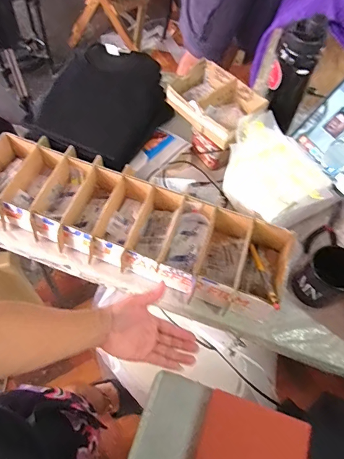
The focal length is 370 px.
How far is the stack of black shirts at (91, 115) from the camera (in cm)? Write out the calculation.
Edges: (55, 78), (171, 119)
Real size ≈ 27.5 cm
Size in the image = √((171 − 55)² + (119 − 78)²) = 123 px
Distance from the camera = focal length × real size / size in the image = 370 × 27.5 / 123 = 82.7 cm
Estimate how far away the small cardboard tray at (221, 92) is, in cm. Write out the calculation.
Edges: (167, 86), (234, 137)
Real size ≈ 17.0 cm
Size in the image = √((234 − 167)² + (137 − 86)²) = 84 px
Distance from the camera = focal length × real size / size in the image = 370 × 17.0 / 84 = 74.9 cm
